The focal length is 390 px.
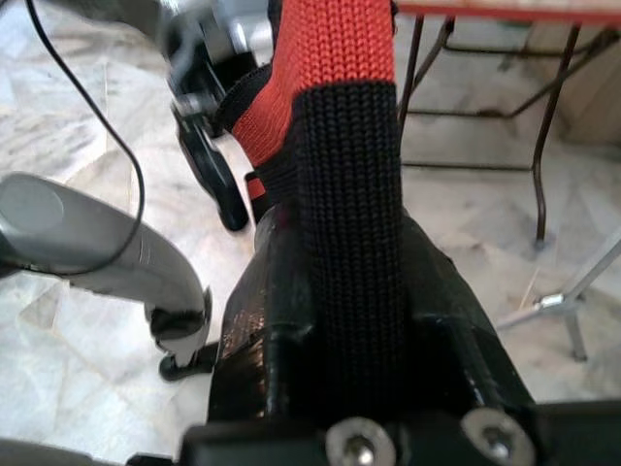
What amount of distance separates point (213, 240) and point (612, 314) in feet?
3.524

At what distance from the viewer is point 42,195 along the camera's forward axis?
361 millimetres

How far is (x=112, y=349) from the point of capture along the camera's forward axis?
3.007 feet

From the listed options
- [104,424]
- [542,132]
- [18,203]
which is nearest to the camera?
[18,203]

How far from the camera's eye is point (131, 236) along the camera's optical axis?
1.374 feet

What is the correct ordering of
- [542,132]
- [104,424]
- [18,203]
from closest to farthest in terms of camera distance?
[18,203] → [104,424] → [542,132]

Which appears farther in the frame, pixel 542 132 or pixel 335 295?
pixel 542 132

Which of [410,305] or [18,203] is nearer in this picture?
[410,305]

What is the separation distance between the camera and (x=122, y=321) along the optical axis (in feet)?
3.133

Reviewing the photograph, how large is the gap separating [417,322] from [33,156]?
148.4 centimetres

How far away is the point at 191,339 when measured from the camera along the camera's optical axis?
2.068 ft

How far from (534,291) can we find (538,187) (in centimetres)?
30.1

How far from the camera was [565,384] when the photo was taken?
927mm

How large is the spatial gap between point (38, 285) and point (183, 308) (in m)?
0.699

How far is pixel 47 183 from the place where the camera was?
14.62 inches

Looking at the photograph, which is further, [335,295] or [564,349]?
[564,349]

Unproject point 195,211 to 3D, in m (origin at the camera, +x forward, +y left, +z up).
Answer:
(1.117, 0.326, 0.047)

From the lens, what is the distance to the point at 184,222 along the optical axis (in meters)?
1.090

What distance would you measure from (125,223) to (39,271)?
8.9 cm

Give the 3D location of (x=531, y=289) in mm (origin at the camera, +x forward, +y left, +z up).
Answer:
(1063, -601, -168)

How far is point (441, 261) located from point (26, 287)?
1.198 meters

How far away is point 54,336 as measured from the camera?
0.929 meters

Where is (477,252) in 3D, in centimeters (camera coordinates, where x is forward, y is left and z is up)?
(113.2, -48.4, -7.2)
